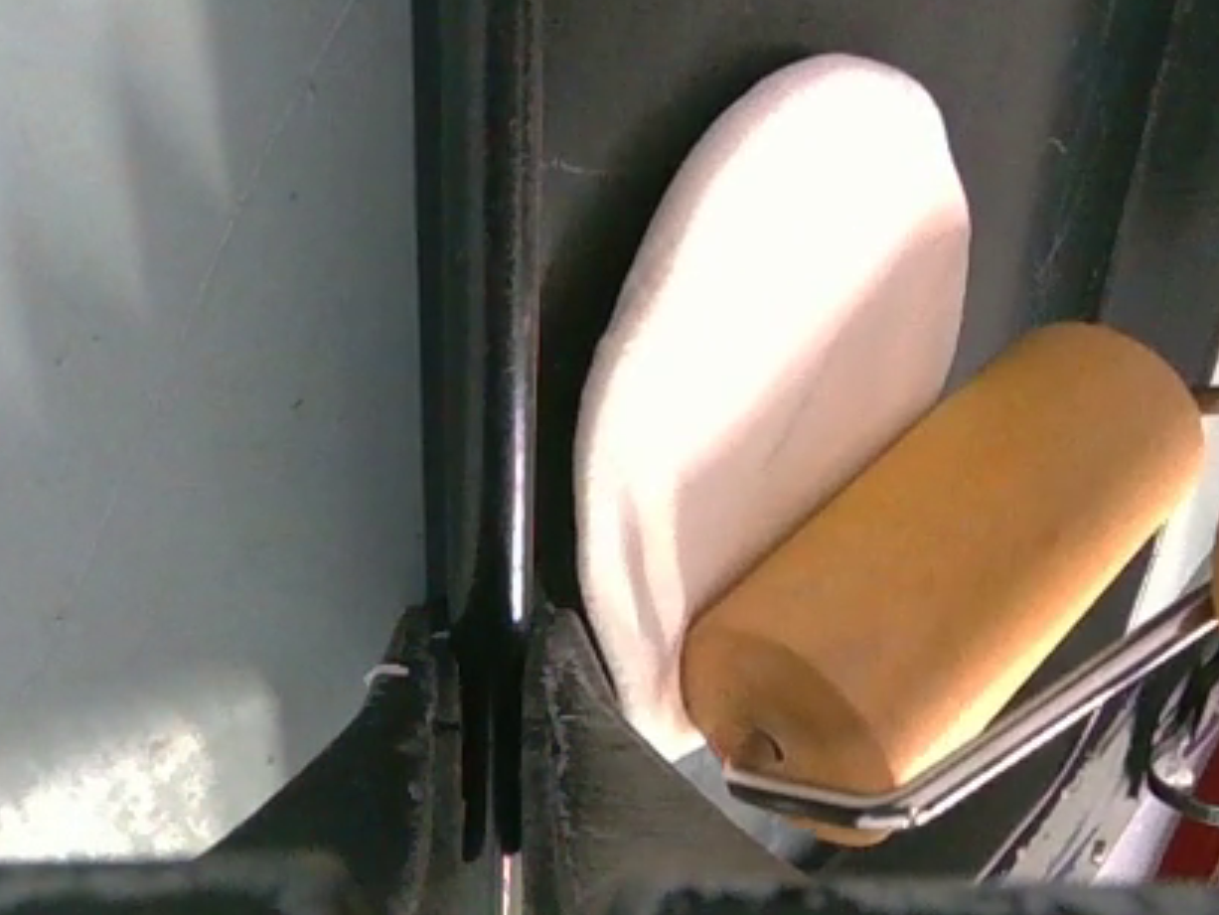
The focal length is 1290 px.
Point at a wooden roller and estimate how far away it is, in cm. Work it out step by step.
Location: (862, 651)
Edge pixels: (866, 471), (1036, 663)
Span in pixels = √((1036 − 866)² + (663 − 471)²) = 256 px
Real span ≈ 3.6 cm
Depth = focal length × real span / span in pixels = 1290 × 3.6 / 256 = 18.1 cm
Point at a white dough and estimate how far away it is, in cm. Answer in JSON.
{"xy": [773, 359], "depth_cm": 17.5}
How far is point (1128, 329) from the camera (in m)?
0.30
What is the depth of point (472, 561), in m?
0.13
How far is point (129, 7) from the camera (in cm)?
9.9
